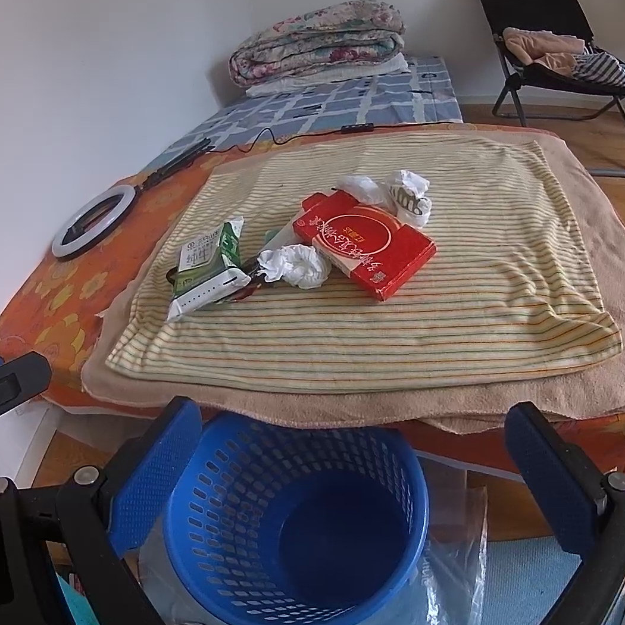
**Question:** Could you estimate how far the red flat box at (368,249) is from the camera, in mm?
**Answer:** Roughly 348 mm

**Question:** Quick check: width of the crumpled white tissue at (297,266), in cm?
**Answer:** Roughly 4.1 cm

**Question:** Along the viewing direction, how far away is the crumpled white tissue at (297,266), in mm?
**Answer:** Roughly 360 mm

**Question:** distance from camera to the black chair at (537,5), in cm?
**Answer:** Roughly 112.4 cm

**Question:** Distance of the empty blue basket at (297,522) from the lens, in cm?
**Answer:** Roughly 47.1 cm

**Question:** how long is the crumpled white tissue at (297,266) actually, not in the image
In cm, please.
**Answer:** Roughly 7.4 cm

